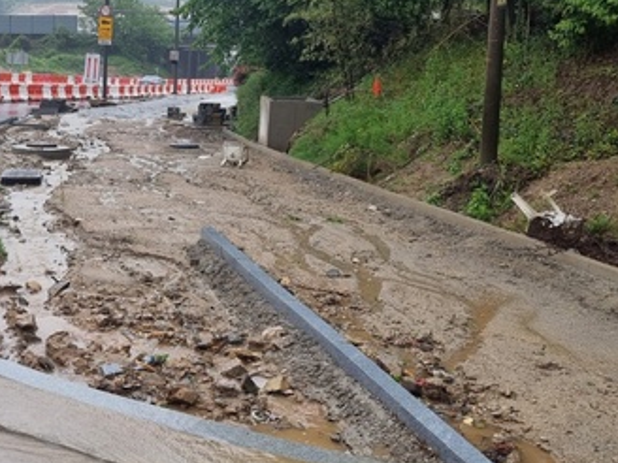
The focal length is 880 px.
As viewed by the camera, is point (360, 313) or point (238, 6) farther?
point (238, 6)

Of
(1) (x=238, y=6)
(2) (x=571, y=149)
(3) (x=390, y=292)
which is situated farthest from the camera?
(1) (x=238, y=6)

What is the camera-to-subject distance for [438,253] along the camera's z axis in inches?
433

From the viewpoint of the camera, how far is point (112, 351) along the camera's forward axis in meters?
6.51

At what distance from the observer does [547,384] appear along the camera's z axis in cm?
663

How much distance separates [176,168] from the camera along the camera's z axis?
17598 millimetres

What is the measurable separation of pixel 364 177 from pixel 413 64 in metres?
4.81

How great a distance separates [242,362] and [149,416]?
4.67ft

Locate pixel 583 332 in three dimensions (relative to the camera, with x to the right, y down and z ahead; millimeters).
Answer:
(2317, 870, 8032)

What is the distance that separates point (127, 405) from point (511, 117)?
10.9 metres

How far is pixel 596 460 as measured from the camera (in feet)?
17.8

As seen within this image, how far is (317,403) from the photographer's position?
591 centimetres

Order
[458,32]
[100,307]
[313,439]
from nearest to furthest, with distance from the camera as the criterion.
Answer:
[313,439]
[100,307]
[458,32]

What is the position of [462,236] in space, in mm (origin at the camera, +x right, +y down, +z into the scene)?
(1935, 62, 11797)

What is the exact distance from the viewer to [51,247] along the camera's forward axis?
384 inches

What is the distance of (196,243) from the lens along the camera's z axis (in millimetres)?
10217

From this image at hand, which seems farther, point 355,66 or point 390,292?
point 355,66

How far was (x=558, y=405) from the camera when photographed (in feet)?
20.4

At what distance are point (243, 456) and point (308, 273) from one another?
186 inches

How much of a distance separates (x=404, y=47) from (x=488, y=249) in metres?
11.3

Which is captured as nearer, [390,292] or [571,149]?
[390,292]

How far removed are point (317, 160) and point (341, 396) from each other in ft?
42.3

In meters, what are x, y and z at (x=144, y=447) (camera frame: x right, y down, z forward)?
(-0.90, 1.18, 4.72)
